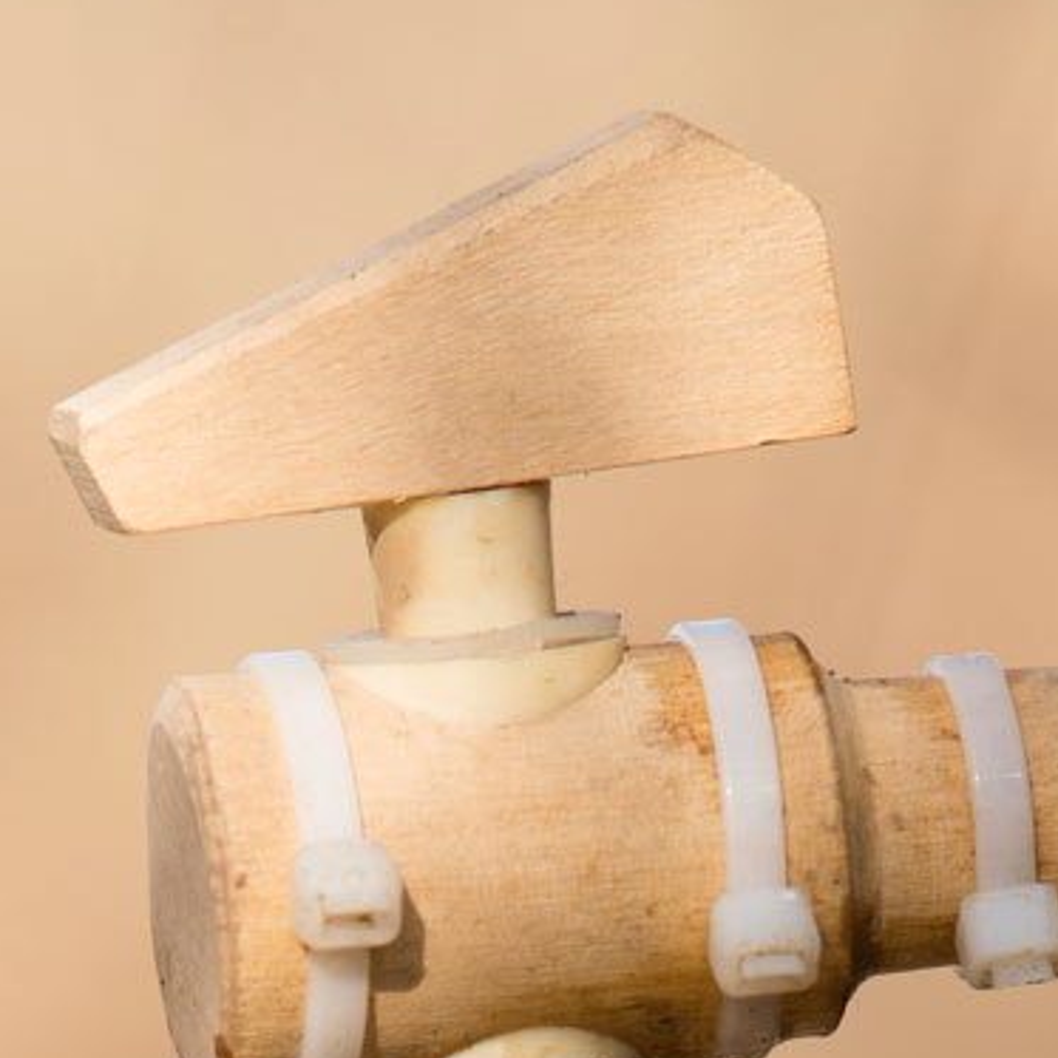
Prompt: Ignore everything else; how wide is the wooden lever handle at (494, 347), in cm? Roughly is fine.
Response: 2 centimetres.

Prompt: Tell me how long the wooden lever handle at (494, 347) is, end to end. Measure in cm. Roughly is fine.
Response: 6 centimetres.

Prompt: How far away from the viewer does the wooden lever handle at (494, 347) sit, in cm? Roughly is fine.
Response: 32 centimetres.

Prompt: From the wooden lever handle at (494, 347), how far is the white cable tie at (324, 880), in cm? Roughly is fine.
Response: 4 centimetres.

